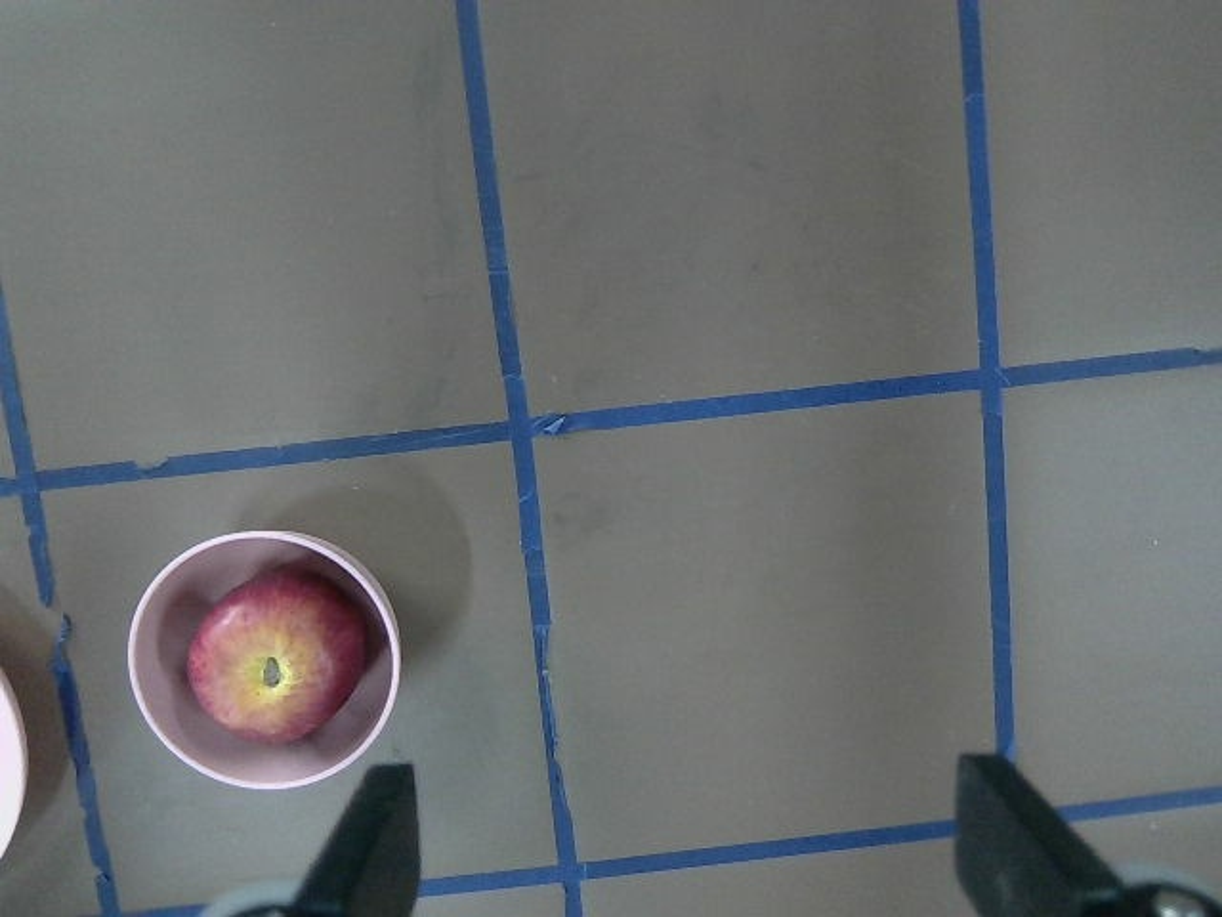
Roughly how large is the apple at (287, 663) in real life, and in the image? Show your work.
Actual span: about 6.9 cm
Edge pixels: (220, 602), (337, 709)
Span in pixels = sqrt((337 - 220)^2 + (709 - 602)^2) = 159 px
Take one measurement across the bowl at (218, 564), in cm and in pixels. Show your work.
Actual span: about 11.7 cm
Edge pixels: (264, 532), (264, 788)
Span in pixels = 788 - 532 = 256 px
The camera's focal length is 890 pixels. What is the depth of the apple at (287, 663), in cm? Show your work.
Distance = focal length * actual span / span in pixels = 890 * 6.9 / 159 = 38.6 cm
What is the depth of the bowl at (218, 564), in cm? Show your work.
Distance = focal length * actual span / span in pixels = 890 * 11.7 / 256 = 40.7 cm
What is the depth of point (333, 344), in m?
0.430
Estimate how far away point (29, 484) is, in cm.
43.5
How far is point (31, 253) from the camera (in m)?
0.420
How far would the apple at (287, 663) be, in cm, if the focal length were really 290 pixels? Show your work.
Distance = focal length * actual span / span in pixels = 290 * 6.9 / 159 = 12.6 cm
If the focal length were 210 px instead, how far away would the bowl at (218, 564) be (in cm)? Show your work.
Distance = focal length * actual span / span in pixels = 210 * 11.7 / 256 = 9.6 cm
